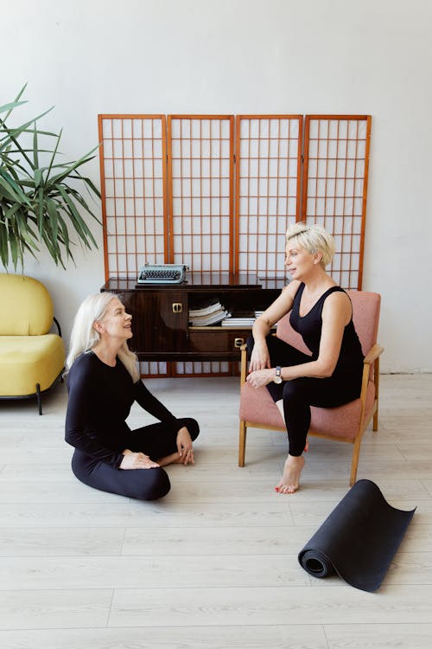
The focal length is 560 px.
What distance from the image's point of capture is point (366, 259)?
13.1 ft

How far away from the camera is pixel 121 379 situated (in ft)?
8.41

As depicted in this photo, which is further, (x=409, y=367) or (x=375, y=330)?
(x=409, y=367)

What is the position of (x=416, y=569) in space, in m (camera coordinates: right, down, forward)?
(0.73, 0.90, 2.06)

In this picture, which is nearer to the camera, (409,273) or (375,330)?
(375,330)

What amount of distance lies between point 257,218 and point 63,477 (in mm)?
2157

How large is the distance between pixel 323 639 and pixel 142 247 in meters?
2.79

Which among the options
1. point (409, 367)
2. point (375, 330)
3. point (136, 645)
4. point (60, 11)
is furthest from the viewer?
point (409, 367)

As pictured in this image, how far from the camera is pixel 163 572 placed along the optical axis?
2055mm

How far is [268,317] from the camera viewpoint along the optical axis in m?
2.87

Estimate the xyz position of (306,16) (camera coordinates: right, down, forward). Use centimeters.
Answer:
(58, -197, 362)

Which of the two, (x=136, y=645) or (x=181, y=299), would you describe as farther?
(x=181, y=299)

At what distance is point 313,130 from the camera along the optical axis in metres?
3.77

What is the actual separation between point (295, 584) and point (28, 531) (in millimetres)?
1078

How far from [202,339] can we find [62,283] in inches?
44.2

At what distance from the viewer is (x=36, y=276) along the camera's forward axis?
13.0 feet

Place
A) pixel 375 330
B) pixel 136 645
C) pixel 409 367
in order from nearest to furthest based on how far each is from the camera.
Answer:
pixel 136 645 → pixel 375 330 → pixel 409 367

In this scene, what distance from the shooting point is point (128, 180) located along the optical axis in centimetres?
382

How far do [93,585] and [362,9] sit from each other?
362 centimetres

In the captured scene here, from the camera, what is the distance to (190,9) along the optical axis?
11.8 ft

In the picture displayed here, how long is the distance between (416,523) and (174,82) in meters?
2.97

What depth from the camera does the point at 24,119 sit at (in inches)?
146

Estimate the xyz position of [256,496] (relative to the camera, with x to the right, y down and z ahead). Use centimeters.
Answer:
(18, 78, 256)
